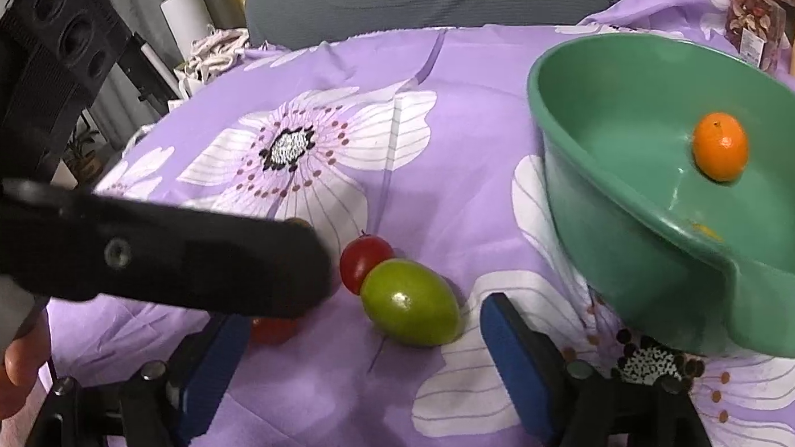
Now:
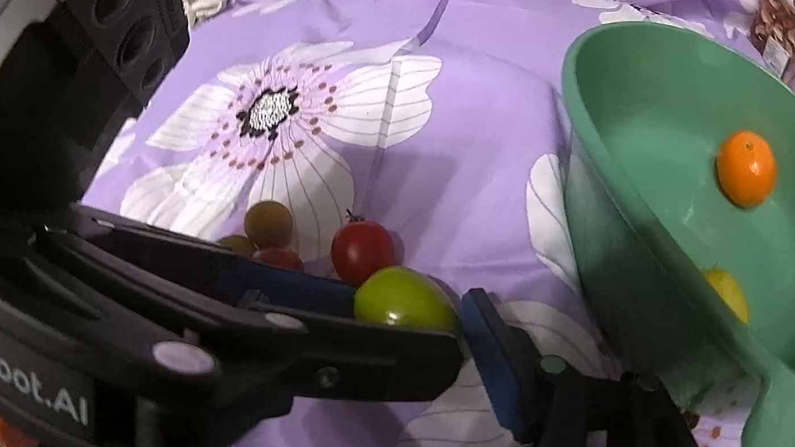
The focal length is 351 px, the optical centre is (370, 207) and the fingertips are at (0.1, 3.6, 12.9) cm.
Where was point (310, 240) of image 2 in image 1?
[331, 250]
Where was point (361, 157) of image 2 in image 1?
[372, 179]
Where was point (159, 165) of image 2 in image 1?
[190, 198]
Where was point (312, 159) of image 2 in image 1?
[329, 185]
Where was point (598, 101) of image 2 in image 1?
[569, 110]
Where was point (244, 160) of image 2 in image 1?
[268, 190]
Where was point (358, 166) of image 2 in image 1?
[370, 187]
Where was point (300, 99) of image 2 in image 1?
[316, 136]
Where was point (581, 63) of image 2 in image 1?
[543, 76]
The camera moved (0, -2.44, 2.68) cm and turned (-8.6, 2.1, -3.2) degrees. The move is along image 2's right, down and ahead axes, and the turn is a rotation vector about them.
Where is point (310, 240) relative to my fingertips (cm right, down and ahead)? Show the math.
In image 1: (331, 250)
Lens distortion: small
Corrected for the turn = (331, 250) rotated by (8.6, -2.1, 3.2) degrees = (317, 195)
Shift in y = 195 - 240 = -45 px
Pixels from centre = 195 - 207 = -12 px
Depth = (focal length * move down - pixels from centre * move ahead) / shift = (351 * (-2.44) - (-12) * 2.68) / (-45) = (-856.44 - (-32.16)) / (-45) = -824.28 / (-45) = 18.3 cm
Right of the camera = (x - centre x) * depth / focal length = (310 - 370) * 18.3 / 351 = -3.1 cm
Down from the camera = (y - centre y) * depth / focal length = (240 - 207) * 18.3 / 351 = 1.7 cm
From the fingertips = (right, down, depth) - fingertips = (-3.1, 1.7, 18.3) - (0.1, 3.6, 12.9) = (-3.2, -1.9, 5.4) cm
Between the fingers? no
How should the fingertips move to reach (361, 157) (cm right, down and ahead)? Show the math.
In image 1: (372, 179)
Lens distortion: small
Corrected for the turn = (372, 179) rotated by (8.6, -2.1, 3.2) degrees = (362, 125)
Shift in y = 125 - 157 = -32 px
Pixels from centre = 125 - 207 = -82 px
Depth = (focal length * move down - pixels from centre * move ahead) / shift = (351 * (-2.44) - (-82) * 2.68) / (-32) = (-856.44 - (-219.76)) / (-32) = -636.68 / (-32) = 19.9 cm
Right of the camera = (x - centre x) * depth / focal length = (361 - 370) * 19.9 / 351 = -0.5 cm
Down from the camera = (y - centre y) * depth / focal length = (157 - 207) * 19.9 / 351 = -2.8 cm
From the fingertips = (right, down, depth) - fingertips = (-0.5, -2.8, 19.9) - (0.1, 3.6, 12.9) = (-0.6, -6.4, 7.0) cm
Between the fingers? no
